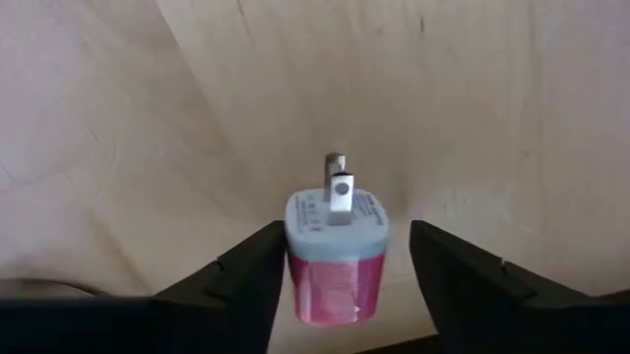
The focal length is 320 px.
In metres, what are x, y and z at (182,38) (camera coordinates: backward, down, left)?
(-0.090, -0.040, 0.038)

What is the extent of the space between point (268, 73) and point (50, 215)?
98 mm

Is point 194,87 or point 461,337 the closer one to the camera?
point 461,337

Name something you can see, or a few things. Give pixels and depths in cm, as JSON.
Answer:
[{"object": "pink-and-white charger plug", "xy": [337, 258], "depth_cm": 9.1}]

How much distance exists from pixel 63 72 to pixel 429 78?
0.363 feet

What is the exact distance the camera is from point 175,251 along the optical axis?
0.413 ft

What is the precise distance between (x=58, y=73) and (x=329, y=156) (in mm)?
86

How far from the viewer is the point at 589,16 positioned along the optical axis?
0.296ft

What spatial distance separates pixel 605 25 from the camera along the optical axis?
9.1cm

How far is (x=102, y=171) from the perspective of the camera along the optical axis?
0.109 metres

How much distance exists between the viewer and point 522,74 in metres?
0.097

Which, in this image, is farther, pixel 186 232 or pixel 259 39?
pixel 186 232

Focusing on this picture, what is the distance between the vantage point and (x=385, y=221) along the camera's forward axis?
9.6 centimetres

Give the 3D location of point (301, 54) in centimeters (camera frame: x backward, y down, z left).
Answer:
(-9.3, -3.6, 0.4)

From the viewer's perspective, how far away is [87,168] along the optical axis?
0.109m

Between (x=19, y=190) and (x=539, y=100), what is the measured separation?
0.180 m

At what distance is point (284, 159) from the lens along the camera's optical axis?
0.109m
